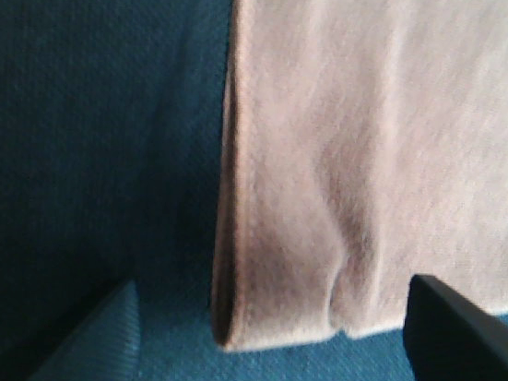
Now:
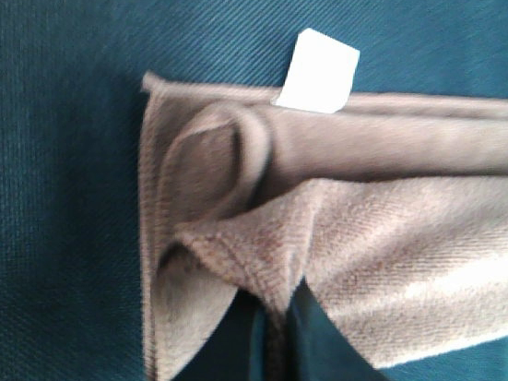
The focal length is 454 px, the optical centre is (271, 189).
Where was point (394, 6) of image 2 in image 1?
out of view
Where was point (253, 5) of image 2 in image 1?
out of view
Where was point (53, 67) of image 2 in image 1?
out of view
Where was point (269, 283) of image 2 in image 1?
moved
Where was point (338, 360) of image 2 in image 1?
on the gripper
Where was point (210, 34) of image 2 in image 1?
out of view
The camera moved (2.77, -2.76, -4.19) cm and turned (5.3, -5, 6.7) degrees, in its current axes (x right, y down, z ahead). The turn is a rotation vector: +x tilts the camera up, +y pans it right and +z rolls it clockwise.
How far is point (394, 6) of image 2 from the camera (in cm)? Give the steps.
In image 1: out of view, so can't triangulate
Depth ≈ 19.5 cm
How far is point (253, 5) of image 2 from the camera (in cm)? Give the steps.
In image 1: out of view, so can't triangulate
Depth ≈ 16.8 cm
